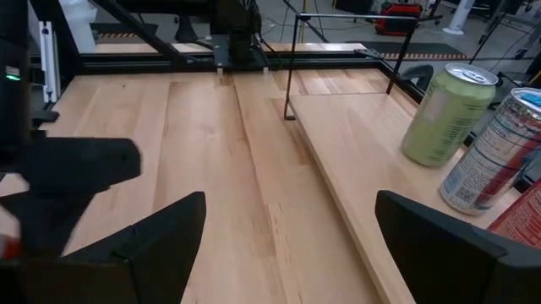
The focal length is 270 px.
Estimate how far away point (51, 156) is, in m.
0.144
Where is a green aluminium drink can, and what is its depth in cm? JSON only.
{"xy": [461, 91], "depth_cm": 30.0}
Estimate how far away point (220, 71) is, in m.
0.624
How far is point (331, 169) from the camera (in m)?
0.354
